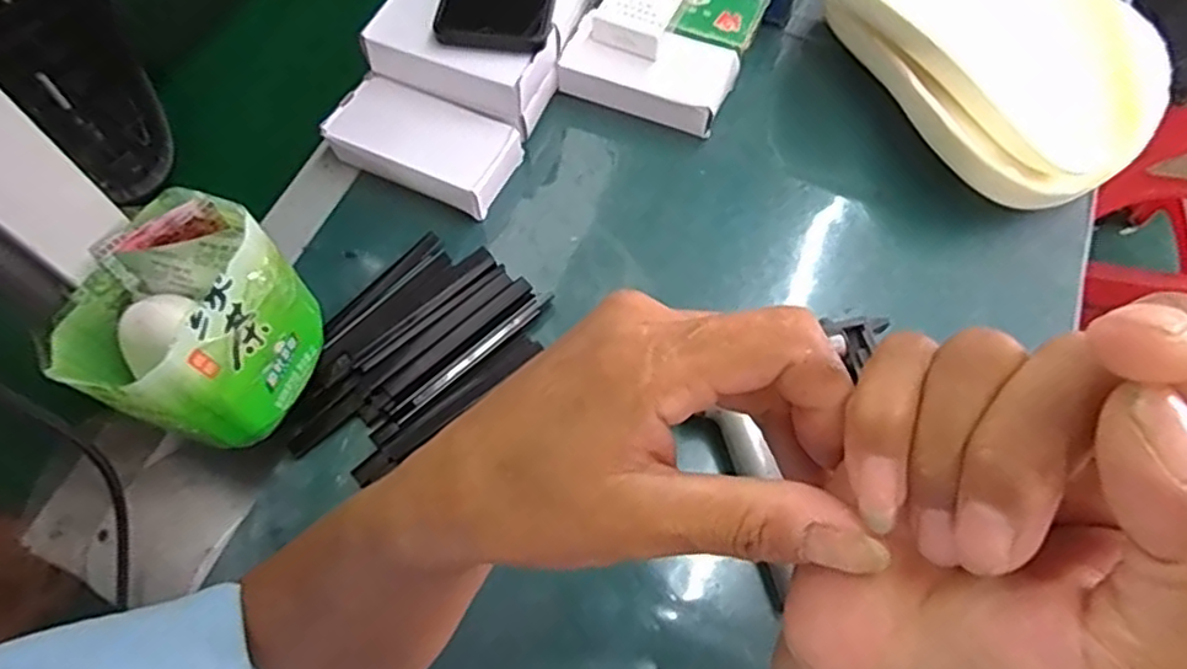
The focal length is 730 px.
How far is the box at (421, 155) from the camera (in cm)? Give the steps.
Opposite edges: (339, 105), (508, 179)
Physical span ~ 13.1 cm
Span in the image = sqrt((508 - 339)**2 + (179 - 105)**2) = 184 px
Distance from the camera = focal length * physical span / span in the image = 730 * 13.1 / 184 = 52.0 cm
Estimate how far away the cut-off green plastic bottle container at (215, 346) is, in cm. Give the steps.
Opposite edges: (92, 252), (319, 356)
Physical span ~ 12.8 cm
Span in the image = sqrt((319 - 92)**2 + (356 - 252)**2) = 250 px
Distance from the camera = focal length * physical span / span in the image = 730 * 12.8 / 250 = 37.4 cm
